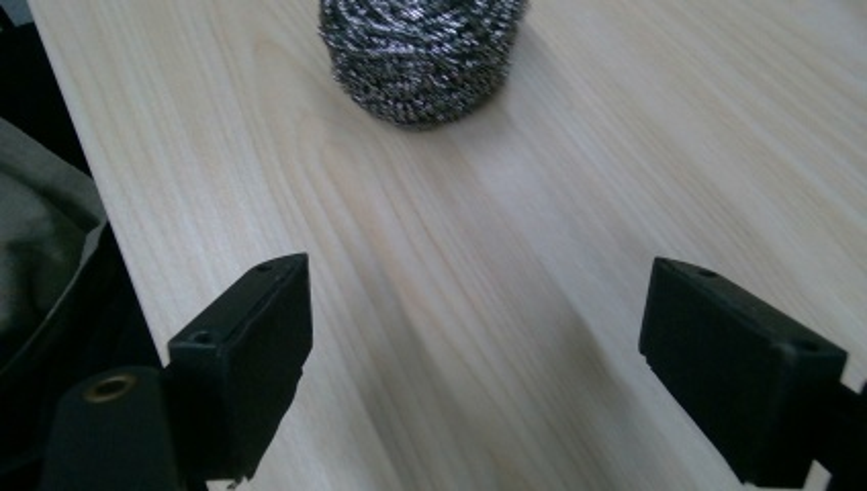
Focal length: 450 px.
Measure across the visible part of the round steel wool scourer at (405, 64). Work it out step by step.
Real span ≈ 5.0 cm
Opposite edges: (334, 64), (508, 64)
Apparent span = 508 - 334 = 174 px
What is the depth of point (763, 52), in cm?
14.5
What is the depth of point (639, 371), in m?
0.118
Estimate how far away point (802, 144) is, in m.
0.134
